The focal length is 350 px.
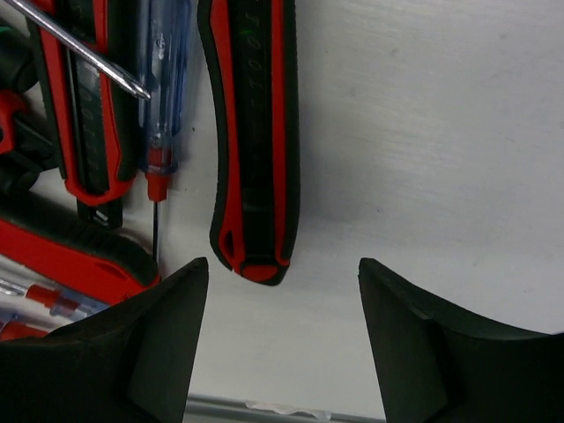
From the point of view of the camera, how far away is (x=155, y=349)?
90 millimetres

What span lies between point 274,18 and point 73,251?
0.130 m

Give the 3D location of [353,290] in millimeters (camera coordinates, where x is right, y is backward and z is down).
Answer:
(37, -191, 42)

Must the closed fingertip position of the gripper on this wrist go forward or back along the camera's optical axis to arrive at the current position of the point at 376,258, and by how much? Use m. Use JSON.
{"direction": "forward", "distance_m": 0.031}

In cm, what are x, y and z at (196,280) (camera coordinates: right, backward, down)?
(-3.4, -13.1, 2.5)

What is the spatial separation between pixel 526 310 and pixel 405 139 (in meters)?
0.134

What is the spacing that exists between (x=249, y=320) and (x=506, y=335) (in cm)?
15.8

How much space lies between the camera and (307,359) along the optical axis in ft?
0.737

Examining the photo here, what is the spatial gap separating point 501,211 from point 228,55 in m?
0.140

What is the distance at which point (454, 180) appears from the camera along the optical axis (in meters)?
0.155

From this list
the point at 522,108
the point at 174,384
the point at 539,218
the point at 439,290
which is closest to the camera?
the point at 174,384

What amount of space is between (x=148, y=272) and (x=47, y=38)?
10.3 cm

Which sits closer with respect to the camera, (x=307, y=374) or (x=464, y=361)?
(x=464, y=361)

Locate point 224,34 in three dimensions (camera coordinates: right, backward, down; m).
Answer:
(-0.020, -0.111, -0.058)

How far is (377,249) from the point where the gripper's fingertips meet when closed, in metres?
0.056

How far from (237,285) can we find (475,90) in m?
0.145

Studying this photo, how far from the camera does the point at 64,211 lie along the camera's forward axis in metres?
0.162

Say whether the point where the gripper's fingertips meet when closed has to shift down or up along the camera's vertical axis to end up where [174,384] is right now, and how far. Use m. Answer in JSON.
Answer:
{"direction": "down", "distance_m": 0.029}

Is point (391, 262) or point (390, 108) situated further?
point (391, 262)

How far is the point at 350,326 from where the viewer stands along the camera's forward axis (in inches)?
8.14

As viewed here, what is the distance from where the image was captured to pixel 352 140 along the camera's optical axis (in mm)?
146

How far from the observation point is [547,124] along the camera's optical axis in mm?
141

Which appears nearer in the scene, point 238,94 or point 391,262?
point 238,94

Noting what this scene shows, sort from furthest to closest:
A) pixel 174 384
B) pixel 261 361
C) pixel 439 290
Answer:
pixel 261 361 → pixel 439 290 → pixel 174 384

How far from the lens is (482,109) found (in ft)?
0.454

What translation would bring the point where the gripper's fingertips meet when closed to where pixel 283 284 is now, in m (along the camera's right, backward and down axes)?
(0.000, -0.041, 0.015)

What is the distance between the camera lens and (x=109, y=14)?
4.29 inches
